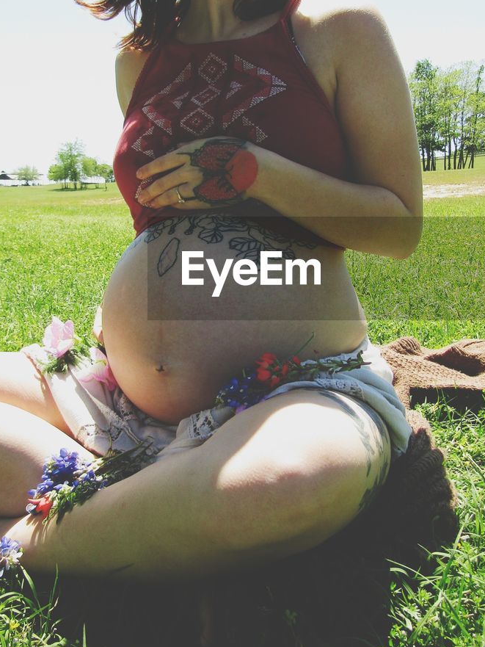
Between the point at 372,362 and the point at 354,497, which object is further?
the point at 372,362

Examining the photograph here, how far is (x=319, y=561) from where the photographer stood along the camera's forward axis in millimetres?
1639

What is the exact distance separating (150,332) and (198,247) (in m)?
0.26

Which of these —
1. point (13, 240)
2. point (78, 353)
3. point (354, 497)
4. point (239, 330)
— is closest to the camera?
point (354, 497)

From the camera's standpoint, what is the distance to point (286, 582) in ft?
5.18

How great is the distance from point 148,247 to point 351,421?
29.2 inches

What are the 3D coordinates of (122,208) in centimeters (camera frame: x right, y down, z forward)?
(-419, -402, 2217)

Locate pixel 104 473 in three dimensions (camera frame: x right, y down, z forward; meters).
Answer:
(-0.34, 0.36, 1.61)

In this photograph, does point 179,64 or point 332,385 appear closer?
point 332,385

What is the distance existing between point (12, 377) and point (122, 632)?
80 centimetres

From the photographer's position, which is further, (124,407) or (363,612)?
(124,407)

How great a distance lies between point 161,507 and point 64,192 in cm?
5861

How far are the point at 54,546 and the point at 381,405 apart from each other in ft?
2.75

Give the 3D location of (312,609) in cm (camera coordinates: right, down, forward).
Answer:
(16, 65, 151)

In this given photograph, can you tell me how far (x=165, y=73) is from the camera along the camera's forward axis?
1.94m

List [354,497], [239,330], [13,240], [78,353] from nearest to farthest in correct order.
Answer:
[354,497]
[239,330]
[78,353]
[13,240]

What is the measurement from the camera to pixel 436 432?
2.38 m

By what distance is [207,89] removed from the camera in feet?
5.95

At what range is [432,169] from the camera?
56559 mm

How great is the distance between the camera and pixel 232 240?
171 cm

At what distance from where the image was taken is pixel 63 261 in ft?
23.3

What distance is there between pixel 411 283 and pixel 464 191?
2194 cm

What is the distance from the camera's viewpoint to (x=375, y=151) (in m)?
1.75
